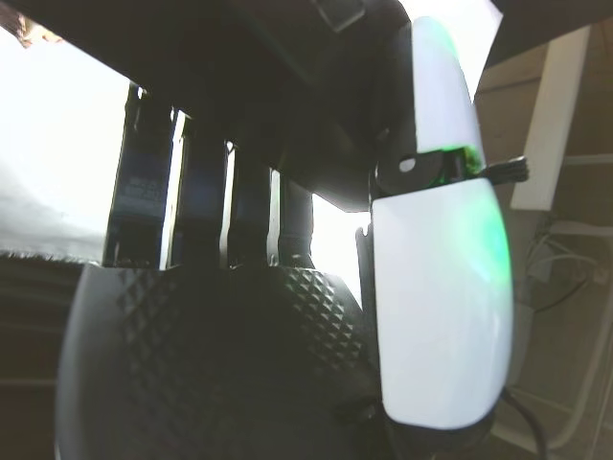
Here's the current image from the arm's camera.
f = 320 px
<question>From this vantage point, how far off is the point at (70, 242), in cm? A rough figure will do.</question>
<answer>Roughly 31 cm.</answer>
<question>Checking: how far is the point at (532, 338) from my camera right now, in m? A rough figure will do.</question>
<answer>Roughly 1.73 m.</answer>
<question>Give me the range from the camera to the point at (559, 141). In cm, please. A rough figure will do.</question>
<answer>Roughly 185 cm.</answer>
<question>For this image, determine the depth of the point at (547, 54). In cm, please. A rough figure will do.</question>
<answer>Roughly 205 cm.</answer>
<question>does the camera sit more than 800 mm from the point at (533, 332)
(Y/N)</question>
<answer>Y.</answer>
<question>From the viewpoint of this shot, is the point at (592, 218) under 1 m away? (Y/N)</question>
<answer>N.</answer>
